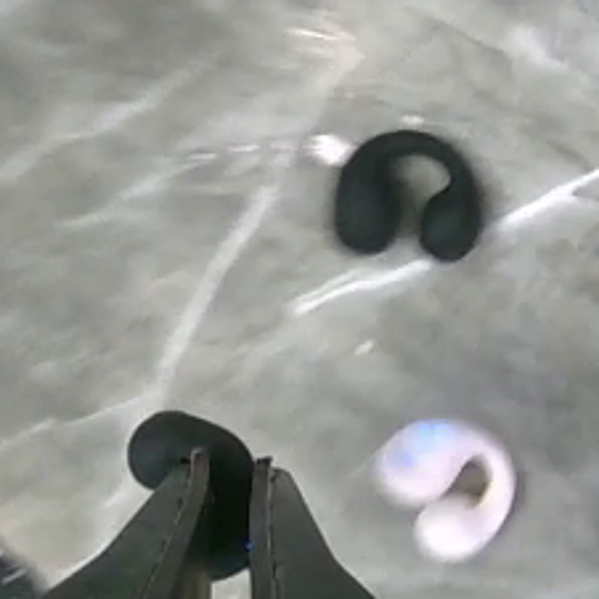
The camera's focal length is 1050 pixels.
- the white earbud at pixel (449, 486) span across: 0.020 m
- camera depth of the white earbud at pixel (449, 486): 0.200 m
